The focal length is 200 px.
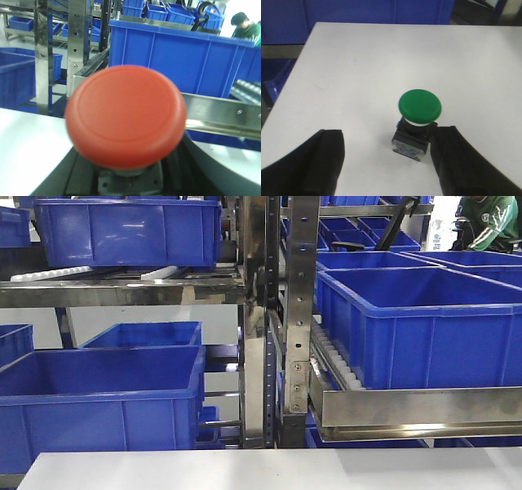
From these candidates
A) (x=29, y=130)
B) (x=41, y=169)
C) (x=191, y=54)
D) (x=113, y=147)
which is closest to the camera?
(x=113, y=147)

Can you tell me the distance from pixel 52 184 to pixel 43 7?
554mm

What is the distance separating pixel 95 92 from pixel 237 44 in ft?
1.616

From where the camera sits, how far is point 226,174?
7.3 centimetres

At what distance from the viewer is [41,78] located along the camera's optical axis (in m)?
0.612

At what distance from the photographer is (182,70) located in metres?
0.513

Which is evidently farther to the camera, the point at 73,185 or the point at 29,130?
the point at 29,130

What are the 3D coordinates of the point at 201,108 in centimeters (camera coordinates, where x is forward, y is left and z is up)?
(52.9, -18.6, -4.2)

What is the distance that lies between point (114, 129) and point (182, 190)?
0.125 ft

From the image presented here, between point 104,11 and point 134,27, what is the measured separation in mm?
750

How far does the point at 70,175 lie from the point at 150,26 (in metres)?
0.435

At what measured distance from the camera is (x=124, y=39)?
48.7 centimetres

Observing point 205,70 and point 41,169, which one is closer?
point 41,169

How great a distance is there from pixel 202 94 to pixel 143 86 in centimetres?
48.5

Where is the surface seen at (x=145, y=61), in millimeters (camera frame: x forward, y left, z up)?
(506, -40, 76)

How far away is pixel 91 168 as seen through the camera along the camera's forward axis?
3.39 inches

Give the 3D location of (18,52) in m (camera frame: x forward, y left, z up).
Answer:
(1.335, 0.731, 0.260)

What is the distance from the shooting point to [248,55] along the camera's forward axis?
98.0 centimetres

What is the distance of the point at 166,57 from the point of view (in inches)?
19.78

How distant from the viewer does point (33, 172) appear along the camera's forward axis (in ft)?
1.428

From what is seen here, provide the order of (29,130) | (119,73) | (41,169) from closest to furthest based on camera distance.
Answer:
(119,73) < (41,169) < (29,130)

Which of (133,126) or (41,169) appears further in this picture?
(41,169)

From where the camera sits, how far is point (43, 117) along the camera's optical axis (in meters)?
0.617
